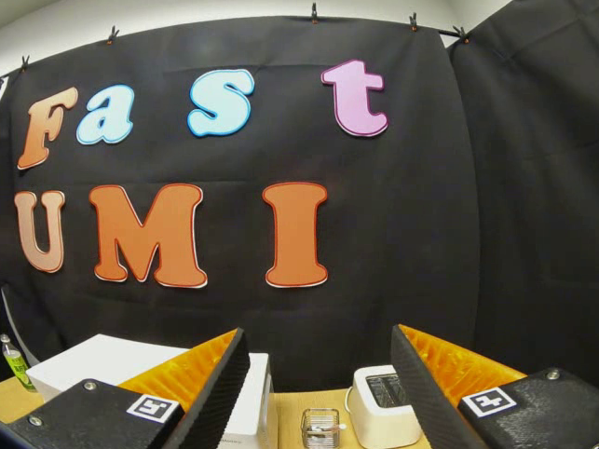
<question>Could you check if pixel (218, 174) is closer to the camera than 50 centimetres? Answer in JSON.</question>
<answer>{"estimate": false}</answer>
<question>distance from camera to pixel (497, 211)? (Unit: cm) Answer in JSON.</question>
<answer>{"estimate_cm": 72.4}</answer>
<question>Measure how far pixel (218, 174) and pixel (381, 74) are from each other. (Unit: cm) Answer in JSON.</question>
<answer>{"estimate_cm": 59.1}</answer>
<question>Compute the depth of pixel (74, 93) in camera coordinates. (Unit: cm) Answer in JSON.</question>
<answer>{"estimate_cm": 68.4}</answer>
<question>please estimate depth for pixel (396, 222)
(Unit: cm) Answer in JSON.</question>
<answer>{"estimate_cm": 74.3}</answer>
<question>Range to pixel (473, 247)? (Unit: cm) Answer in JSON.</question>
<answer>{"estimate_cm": 75.0}</answer>
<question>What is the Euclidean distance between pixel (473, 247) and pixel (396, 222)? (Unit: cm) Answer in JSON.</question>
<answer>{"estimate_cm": 26.2}</answer>
